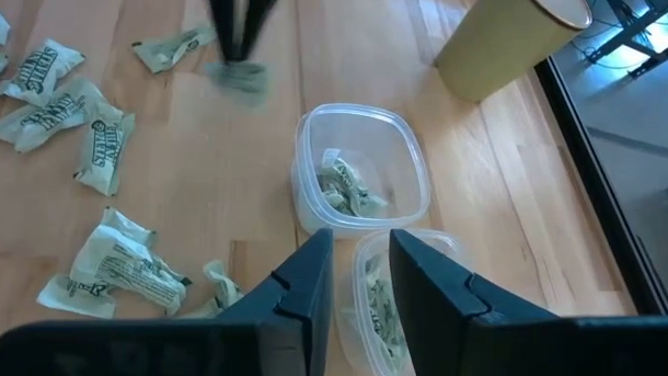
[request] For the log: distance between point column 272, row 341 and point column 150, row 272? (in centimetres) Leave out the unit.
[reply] 18.0
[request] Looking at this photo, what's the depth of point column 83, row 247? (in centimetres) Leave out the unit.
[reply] 17.6
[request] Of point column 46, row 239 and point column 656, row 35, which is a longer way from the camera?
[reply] point column 656, row 35
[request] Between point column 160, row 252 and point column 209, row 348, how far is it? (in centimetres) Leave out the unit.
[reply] 19.3
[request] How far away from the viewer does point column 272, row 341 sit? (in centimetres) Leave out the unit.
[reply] 3.5
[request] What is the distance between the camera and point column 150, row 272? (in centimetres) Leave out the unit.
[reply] 18.7
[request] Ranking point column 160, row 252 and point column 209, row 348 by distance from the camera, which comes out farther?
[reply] point column 160, row 252
